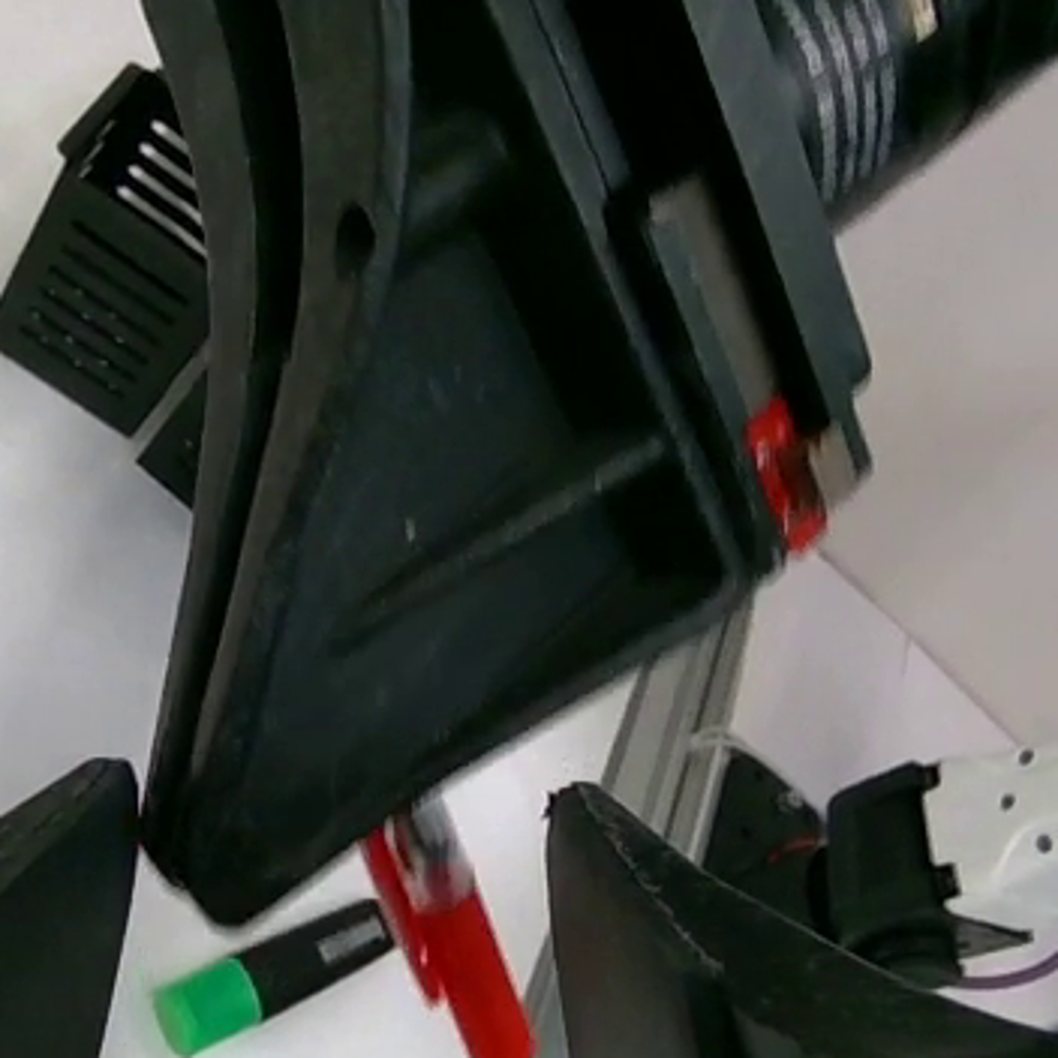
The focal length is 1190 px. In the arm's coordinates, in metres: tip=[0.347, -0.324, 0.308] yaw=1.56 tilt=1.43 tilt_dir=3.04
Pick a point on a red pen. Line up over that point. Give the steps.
Red pen: at (461, 960)
Where the gripper would land: (337, 800)
Offset right in the picture ≈ 0.026 m
Offset up in the picture ≈ -0.013 m
Picture right, in the arm's axes = (cos(yaw), sin(yaw)) = (cos(1.56), sin(1.56)) = (0.011, 1.000)
Picture up, in the arm's axes = (-sin(yaw), cos(yaw)) = (-1.000, 0.011)
Move = offset right * picture right + offset up * picture up = 0.026 * (0.011, 1.000) + (-0.013) * (-1.000, 0.011) = (0.013, 0.026) m
Target = tip + move = (0.347, -0.324) + (0.013, 0.026) = (0.360, -0.298) m
Distance to move = sqrt(0.013^2 + 0.026^2) = 0.029 m
Lined up already (within 0.02 m)? 0.029 >= 0.02, so no
